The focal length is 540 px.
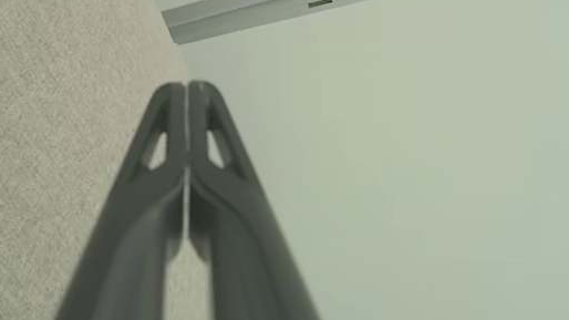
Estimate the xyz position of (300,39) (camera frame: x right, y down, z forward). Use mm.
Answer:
(25, -180, 810)

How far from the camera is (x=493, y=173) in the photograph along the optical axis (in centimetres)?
100.2

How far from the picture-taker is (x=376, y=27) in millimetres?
811

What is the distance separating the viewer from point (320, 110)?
90.2 centimetres

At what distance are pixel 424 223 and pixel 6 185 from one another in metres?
0.95

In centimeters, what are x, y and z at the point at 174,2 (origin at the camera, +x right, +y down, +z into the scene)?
(-15.2, -22.2, 73.5)

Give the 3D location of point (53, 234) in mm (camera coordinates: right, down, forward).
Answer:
(-101, 34, 233)

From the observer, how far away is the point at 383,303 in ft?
4.00

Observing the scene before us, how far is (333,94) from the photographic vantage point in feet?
2.90

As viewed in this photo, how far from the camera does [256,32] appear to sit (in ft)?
2.60

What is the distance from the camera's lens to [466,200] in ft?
3.41

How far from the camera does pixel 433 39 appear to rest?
833 mm

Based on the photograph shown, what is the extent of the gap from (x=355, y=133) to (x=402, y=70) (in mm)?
134

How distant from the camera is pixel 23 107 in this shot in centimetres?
21.6

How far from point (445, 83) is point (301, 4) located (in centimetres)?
26.6

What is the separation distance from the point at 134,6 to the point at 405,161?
2.284 ft
